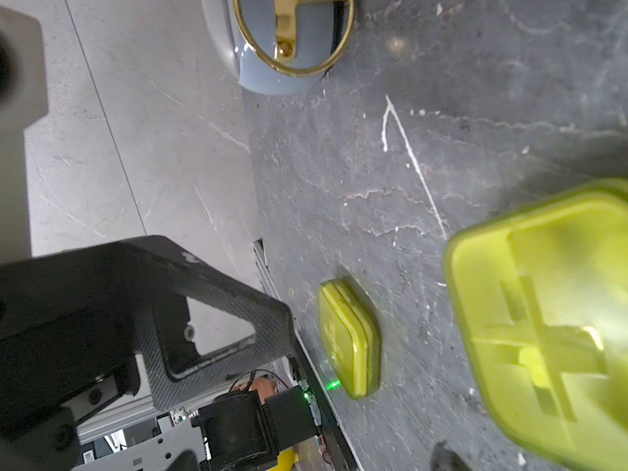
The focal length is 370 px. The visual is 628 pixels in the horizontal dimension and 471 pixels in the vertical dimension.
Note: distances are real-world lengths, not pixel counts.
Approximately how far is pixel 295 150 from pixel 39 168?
0.399 m

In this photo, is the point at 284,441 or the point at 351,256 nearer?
the point at 351,256

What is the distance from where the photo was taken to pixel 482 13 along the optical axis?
0.395ft

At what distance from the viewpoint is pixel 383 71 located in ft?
0.591

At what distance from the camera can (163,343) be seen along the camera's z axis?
153 mm

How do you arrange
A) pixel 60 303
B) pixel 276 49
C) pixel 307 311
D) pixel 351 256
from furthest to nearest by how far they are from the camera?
pixel 307 311, pixel 351 256, pixel 276 49, pixel 60 303

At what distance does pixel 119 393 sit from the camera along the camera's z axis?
0.512ft

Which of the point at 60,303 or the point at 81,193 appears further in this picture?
the point at 81,193

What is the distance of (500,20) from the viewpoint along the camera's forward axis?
0.378 feet

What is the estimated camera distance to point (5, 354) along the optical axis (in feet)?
0.360

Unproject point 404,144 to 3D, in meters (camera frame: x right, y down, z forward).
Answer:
(0.043, -0.040, 0.176)

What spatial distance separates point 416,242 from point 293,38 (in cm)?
11.2

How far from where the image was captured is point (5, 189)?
11.6 cm

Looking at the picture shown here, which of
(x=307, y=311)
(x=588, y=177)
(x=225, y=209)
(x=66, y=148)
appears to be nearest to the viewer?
(x=588, y=177)

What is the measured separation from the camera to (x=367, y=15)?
0.182 meters

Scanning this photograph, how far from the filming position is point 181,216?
618mm

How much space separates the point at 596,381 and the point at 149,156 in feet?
1.916

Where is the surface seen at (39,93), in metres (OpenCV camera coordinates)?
(-0.082, -0.039, 0.115)

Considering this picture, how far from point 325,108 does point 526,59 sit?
156 millimetres

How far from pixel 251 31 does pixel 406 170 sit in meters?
0.098

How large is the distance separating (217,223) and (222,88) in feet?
0.679

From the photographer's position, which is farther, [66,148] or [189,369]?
[66,148]

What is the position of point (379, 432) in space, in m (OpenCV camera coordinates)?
(0.054, 0.153, 0.297)
